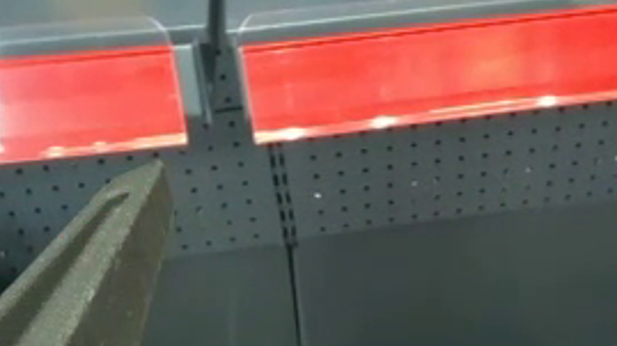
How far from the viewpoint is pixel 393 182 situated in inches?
30.35

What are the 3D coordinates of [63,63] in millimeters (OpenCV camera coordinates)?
(-90, -41, 299)

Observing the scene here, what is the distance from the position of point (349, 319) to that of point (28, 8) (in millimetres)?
461

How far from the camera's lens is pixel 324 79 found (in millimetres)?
303

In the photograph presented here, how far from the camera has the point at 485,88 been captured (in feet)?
1.005

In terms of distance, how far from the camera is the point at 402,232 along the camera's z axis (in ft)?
2.585

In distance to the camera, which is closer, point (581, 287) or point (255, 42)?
point (255, 42)

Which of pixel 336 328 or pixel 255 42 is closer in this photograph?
pixel 255 42

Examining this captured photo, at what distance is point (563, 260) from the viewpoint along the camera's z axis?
2.408 feet

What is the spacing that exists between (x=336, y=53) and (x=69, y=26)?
0.101 metres

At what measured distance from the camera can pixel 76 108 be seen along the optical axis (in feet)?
0.995

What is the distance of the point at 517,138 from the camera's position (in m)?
0.755

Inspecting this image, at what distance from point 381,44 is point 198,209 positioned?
0.501m

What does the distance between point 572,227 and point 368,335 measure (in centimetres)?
25.6

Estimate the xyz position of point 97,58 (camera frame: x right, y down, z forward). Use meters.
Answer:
(-0.078, -0.043, 0.299)

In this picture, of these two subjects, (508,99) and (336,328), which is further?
(336,328)

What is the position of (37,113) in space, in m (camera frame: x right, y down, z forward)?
(-0.101, -0.022, 0.304)

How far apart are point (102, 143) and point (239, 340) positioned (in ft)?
1.409

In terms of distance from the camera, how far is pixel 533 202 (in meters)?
0.799

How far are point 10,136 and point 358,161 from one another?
0.478 metres

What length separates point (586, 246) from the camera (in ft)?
2.451
